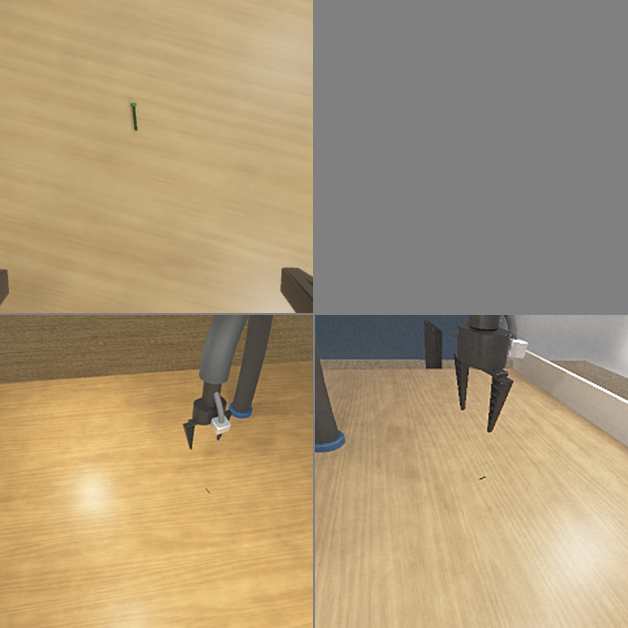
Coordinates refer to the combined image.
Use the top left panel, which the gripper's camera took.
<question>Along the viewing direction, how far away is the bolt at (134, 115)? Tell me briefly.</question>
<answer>The camera is separated from the bolt at (134, 115) by 0.27 m.</answer>
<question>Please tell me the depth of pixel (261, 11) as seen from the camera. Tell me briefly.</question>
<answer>From the viewpoint of this photo, pixel (261, 11) is 0.26 m away.</answer>
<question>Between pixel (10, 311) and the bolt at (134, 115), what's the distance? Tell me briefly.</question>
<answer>The 3D distance between pixel (10, 311) and the bolt at (134, 115) comes to 0.19 m.</answer>
